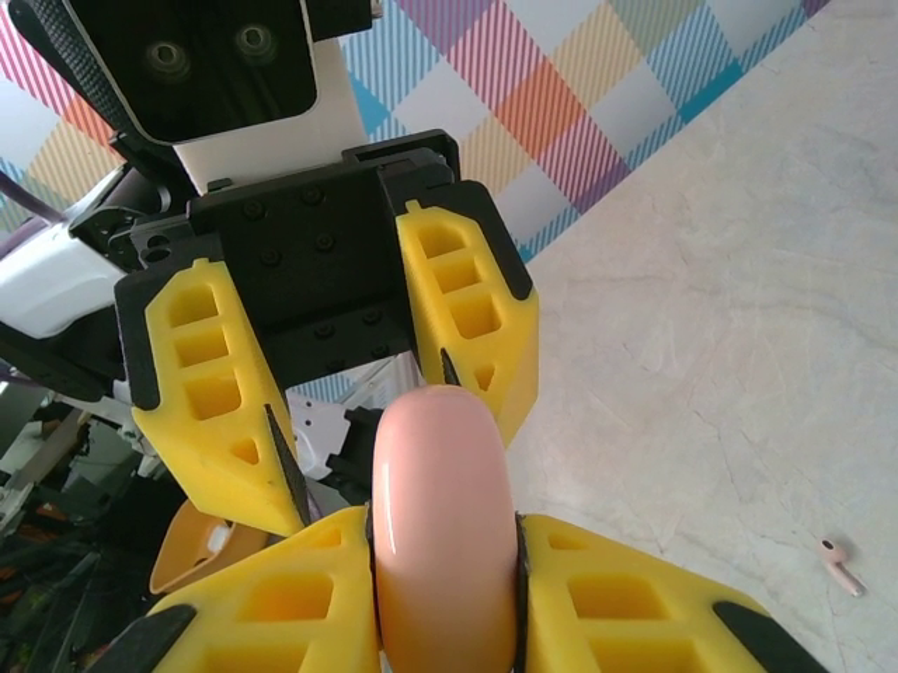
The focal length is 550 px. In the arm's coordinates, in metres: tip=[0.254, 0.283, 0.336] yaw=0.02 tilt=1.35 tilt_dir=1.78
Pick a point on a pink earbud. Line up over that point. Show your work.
Pink earbud: pixel (834, 554)
Spot straight below the gripper: below the image
Gap right in the image ~ 0.026 m
Gap up in the image ~ 0.104 m
Image right, in the arm's axes = (cos(yaw), sin(yaw)) = (cos(0.02), sin(0.02)) = (1.000, 0.020)
Image up, in the arm's axes = (-sin(yaw), cos(yaw)) = (-0.020, 1.000)
Move = gap right * image right + gap up * image up = 0.026 * (1.000, 0.020) + 0.104 * (-0.020, 1.000) = (0.024, 0.105) m
Target = tip + move = (0.254, 0.283) + (0.024, 0.105) = (0.278, 0.388) m
Length of the move = sqrt(0.024**2 + 0.105**2) = 0.108 m
Lined up before moving (within 0.02 m)? 0.108 >= 0.02, so no
